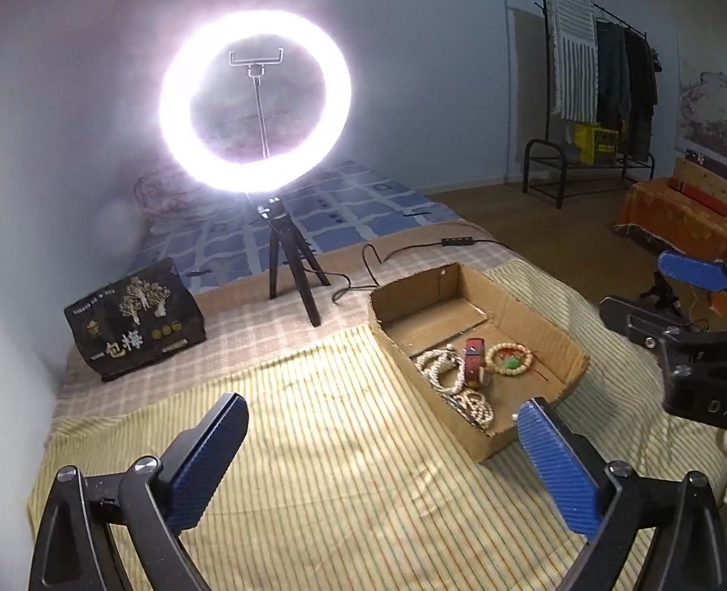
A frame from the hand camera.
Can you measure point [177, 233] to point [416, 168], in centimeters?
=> 140.0 cm
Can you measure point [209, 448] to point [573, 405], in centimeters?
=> 38.8 cm
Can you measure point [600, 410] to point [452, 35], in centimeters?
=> 204.4 cm
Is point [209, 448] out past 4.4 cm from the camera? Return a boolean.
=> True
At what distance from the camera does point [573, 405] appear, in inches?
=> 12.5 in
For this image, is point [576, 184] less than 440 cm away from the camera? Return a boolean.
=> True
